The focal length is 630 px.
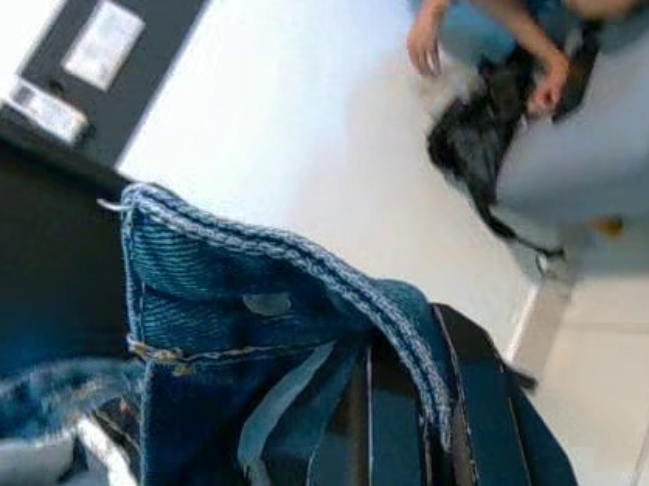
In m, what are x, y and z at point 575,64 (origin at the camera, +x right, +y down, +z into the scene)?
(0.427, -0.306, 1.027)

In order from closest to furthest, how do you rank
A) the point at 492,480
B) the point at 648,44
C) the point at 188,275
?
the point at 492,480 < the point at 188,275 < the point at 648,44

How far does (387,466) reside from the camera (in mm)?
71

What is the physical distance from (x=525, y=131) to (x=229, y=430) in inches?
41.74

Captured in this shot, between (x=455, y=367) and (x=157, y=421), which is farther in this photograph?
(x=157, y=421)

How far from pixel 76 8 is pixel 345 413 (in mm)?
1196

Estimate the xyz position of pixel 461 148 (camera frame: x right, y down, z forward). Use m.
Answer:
(0.258, -0.179, 1.151)

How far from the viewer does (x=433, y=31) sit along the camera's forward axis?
1085 millimetres

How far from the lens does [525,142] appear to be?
1075 millimetres

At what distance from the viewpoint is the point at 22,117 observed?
1081mm

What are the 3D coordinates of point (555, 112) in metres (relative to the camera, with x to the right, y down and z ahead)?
(0.387, -0.221, 1.017)

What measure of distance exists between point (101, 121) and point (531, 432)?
114.1 cm

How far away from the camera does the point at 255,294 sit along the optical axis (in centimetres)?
10.9

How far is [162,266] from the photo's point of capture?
10.5 centimetres

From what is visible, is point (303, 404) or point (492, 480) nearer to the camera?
point (492, 480)

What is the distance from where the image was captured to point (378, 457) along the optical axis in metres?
0.072

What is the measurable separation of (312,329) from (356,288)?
30 millimetres

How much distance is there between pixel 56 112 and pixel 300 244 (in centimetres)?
111.9

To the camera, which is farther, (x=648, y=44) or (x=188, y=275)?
(x=648, y=44)

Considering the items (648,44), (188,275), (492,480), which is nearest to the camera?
(492,480)

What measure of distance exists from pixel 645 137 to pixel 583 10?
252 mm

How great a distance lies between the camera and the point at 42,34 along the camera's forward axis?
1.095 meters

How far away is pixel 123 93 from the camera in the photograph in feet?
3.680
